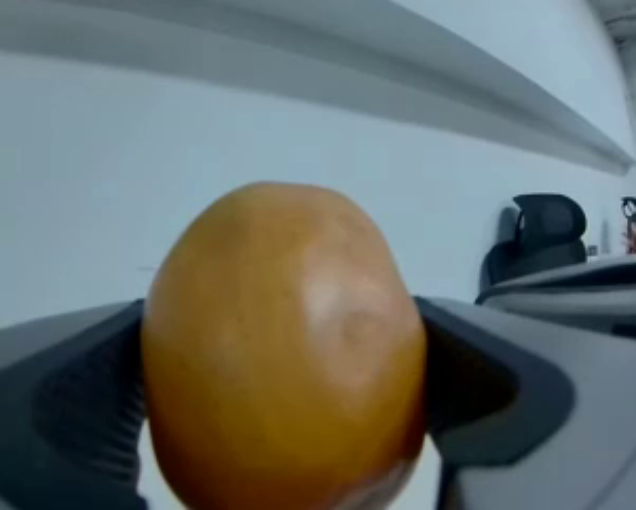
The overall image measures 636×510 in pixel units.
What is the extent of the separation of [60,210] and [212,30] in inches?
13.87

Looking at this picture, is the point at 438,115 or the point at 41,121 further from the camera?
the point at 438,115

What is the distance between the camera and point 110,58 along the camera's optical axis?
0.327 metres

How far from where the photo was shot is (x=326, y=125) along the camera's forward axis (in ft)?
1.763

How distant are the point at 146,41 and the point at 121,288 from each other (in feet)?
1.172

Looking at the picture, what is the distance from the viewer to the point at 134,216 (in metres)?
0.393

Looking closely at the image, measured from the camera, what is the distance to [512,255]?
886 mm

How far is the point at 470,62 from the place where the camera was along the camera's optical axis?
62.9 centimetres

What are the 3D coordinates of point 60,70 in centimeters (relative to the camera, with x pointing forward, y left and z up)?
(29.5, 34.8, 22.0)

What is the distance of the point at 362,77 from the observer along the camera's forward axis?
1.872 ft

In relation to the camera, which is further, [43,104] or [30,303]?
[30,303]

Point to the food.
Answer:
(282, 362)

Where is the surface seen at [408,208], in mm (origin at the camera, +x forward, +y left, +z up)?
(679, -196, 94)

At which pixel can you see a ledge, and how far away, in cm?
(244, 5), 40.3 cm

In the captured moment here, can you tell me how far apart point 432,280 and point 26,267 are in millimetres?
757

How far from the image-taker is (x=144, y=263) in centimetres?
41.2

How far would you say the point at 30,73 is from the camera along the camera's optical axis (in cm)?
27.4

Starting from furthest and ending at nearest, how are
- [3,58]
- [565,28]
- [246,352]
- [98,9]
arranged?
[565,28], [98,9], [3,58], [246,352]

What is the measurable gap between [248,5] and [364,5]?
200 mm
